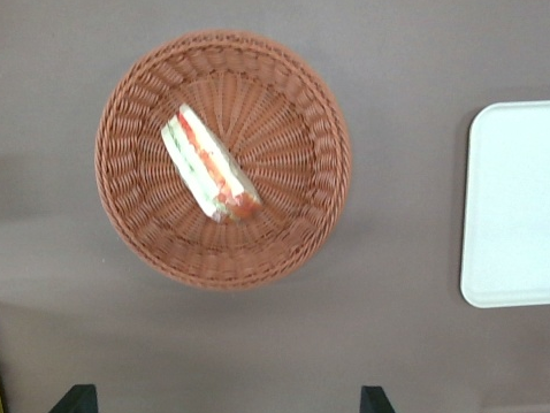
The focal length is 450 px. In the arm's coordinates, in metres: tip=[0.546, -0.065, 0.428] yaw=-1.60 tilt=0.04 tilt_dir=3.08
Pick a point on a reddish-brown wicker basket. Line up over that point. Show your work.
Reddish-brown wicker basket: at (291, 238)
Spot straight below the gripper: (254, 223)
Gap right in the image ~ 0.047 m
Gap up in the image ~ -0.018 m
Image right, in the arm's axes = (cos(yaw), sin(yaw)) = (cos(-1.60), sin(-1.60)) = (-0.029, -1.000)
Image up, in the arm's axes = (-sin(yaw), cos(yaw)) = (1.000, -0.029)
Move = gap right * image right + gap up * image up = 0.047 * (-0.029, -1.000) + (-0.018) * (1.000, -0.029) = (-0.019, -0.046) m
Goal = tip + move = (0.546, -0.065) + (-0.019, -0.046) = (0.527, -0.111) m
Distance to move = sqrt((-0.019)**2 + (-0.046)**2) = 0.050 m
Already lined up (within 0.02 m)? 0.050 >= 0.02, so no
